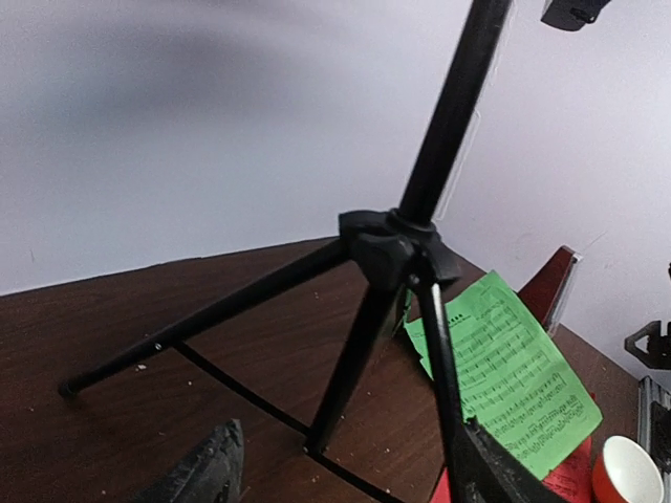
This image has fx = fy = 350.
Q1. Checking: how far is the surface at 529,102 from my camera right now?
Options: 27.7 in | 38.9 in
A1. 27.7 in

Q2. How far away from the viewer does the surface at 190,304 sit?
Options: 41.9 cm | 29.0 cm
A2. 41.9 cm

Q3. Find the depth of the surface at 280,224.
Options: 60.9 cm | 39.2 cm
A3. 60.9 cm

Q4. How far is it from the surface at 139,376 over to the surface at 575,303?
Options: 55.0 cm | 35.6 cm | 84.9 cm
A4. 84.9 cm

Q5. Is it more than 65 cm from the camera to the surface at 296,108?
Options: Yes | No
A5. No

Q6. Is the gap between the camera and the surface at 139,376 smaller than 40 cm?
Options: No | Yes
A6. Yes

